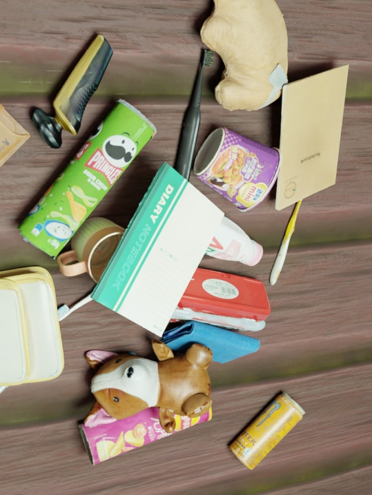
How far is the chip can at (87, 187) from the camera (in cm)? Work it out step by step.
Edges: (140, 111), (34, 246)
Real size parallel to the image plane ~ 24.2 cm
Apparent size = sqrt((140 - 34)**2 + (246 - 111)**2) = 172 px
Focal length ~ 630 px
Depth = focal length * real size / apparent size = 630 * 24.2 / 172 = 88.6 cm
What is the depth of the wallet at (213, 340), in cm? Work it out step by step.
Edges: (165, 331), (253, 352)
Real size parallel to the image plane ~ 14.9 cm
Apparent size = sqrt((253 - 165)**2 + (352 - 331)**2) = 90 px
Depth = focal length * real size / apparent size = 630 * 14.9 / 90 = 104.3 cm
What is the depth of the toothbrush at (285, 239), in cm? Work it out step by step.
Edges: (301, 200), (271, 285)
Real size parallel to the image plane ~ 15.5 cm
Apparent size = sqrt((301 - 271)**2 + (285 - 200)**2) = 90 px
Depth = focal length * real size / apparent size = 630 * 15.5 / 90 = 108.5 cm
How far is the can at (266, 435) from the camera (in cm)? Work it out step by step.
Edges: (295, 401), (238, 460)
Real size parallel to the image plane ~ 15.0 cm
Apparent size = sqrt((295 - 238)**2 + (460 - 401)**2) = 82 px
Depth = focal length * real size / apparent size = 630 * 15.0 / 82 = 115.2 cm
